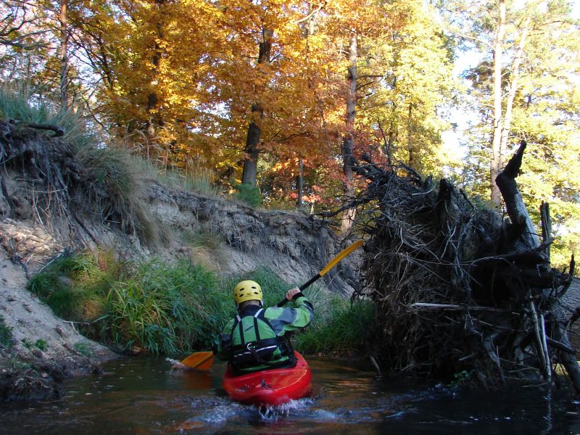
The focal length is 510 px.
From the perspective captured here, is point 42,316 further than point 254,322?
Yes

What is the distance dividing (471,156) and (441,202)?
60.0 feet

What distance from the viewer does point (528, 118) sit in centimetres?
2175

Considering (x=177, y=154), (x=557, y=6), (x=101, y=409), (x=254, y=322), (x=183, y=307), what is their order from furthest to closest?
(x=557, y=6) → (x=177, y=154) → (x=183, y=307) → (x=254, y=322) → (x=101, y=409)

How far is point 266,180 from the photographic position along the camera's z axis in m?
33.1

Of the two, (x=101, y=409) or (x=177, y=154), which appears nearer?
(x=101, y=409)

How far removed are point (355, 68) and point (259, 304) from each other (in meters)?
16.4

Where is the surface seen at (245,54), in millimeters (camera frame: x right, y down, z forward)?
(-1296, -4739, 14744)

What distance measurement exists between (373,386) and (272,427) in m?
2.14

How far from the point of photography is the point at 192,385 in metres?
6.13

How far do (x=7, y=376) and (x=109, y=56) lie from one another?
51.6 feet

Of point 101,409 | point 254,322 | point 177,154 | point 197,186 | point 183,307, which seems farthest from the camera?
point 177,154

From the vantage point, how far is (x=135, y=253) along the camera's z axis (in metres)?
9.45

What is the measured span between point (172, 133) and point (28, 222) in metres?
8.25

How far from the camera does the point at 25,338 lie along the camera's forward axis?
5890mm

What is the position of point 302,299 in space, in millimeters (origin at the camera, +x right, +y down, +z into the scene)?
(160, 1035, 6354)

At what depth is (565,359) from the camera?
555cm

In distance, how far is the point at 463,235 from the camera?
6.35m

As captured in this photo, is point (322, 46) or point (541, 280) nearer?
point (541, 280)

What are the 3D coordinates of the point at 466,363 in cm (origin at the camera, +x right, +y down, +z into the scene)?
(210, 174, 598)

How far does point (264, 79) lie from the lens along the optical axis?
14179 mm

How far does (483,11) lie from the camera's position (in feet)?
71.6

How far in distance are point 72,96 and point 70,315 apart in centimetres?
520
